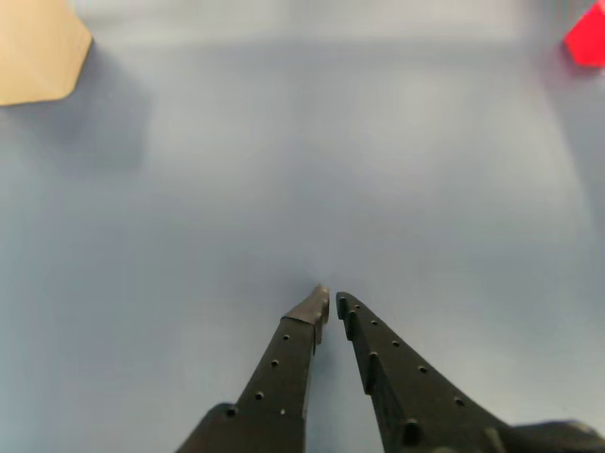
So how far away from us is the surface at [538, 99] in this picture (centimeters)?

Depth: 16.7 centimeters.

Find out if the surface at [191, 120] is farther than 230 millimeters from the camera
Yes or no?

No

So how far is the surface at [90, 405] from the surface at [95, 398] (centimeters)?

It comes to 0.5 centimeters.

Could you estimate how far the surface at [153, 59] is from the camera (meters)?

I'd estimate 0.191 meters.

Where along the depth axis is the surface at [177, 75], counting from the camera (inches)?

That's 7.3 inches.

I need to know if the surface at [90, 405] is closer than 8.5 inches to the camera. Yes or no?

Yes

